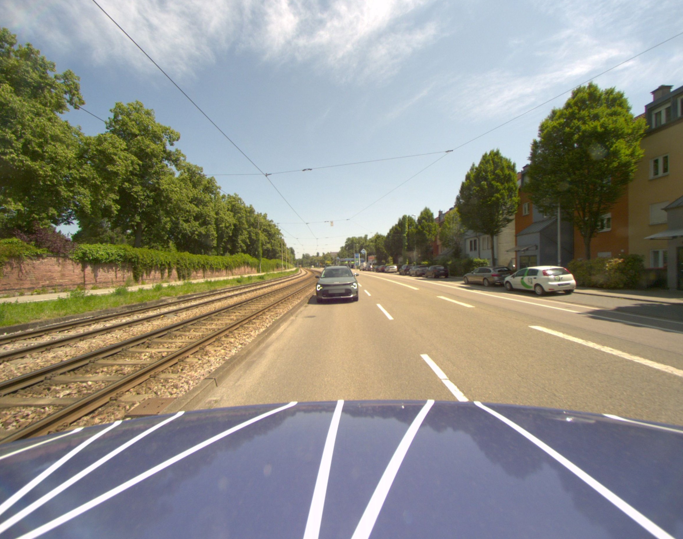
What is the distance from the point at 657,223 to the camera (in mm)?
15487

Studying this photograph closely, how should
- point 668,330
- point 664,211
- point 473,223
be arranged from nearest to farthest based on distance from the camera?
point 668,330, point 664,211, point 473,223

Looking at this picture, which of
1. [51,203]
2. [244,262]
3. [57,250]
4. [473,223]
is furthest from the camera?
[244,262]

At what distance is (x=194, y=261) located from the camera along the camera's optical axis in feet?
92.4

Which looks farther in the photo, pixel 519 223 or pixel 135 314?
pixel 519 223

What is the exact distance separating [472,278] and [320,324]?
17446 mm

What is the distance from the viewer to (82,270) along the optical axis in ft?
52.2

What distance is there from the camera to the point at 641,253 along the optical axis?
1633 cm

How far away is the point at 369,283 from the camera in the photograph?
2249 centimetres

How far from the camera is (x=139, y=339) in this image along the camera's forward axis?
21.2 ft

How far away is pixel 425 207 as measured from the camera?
152 feet

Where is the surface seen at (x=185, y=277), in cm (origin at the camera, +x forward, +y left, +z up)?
(2686, 1572, -79)

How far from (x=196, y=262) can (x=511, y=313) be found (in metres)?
29.3

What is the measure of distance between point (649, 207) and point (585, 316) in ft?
44.8

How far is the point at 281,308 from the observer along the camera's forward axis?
10724 mm

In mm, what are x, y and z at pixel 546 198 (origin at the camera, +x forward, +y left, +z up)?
(16972, -13063, 4527)

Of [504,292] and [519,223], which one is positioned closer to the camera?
[504,292]

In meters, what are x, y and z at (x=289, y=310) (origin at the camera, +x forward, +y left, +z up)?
(9.90, 1.96, -1.53)

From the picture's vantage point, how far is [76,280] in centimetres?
1557

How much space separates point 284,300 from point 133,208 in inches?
902

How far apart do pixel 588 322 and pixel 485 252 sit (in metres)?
28.1

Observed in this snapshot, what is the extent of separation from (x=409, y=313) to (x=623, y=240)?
60.5 ft
